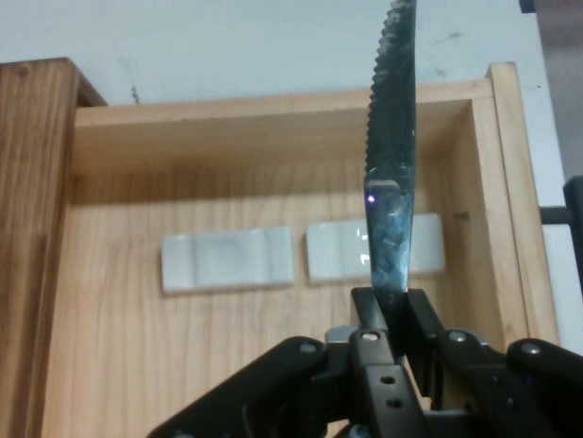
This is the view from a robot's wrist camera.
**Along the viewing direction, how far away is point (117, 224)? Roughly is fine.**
50 cm.

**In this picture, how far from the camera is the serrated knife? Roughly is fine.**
18 cm.

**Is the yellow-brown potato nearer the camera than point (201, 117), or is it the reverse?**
No yellow-brown potato in view, so I can't say.

